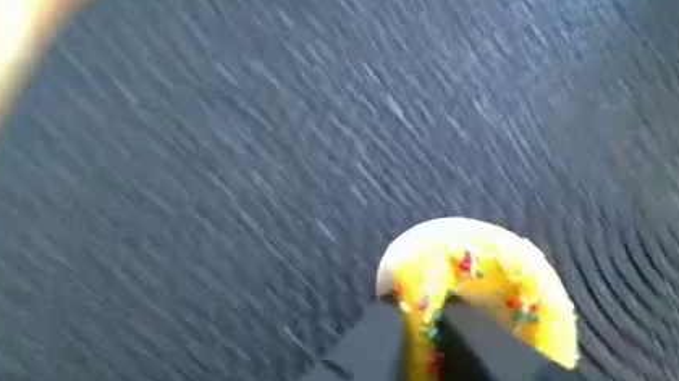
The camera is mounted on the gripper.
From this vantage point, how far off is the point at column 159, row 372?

The depth is 116 mm.

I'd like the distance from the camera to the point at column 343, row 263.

Close to 128 mm.

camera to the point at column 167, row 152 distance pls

About 142 mm.

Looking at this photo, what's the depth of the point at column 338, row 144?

144 mm, roughly.

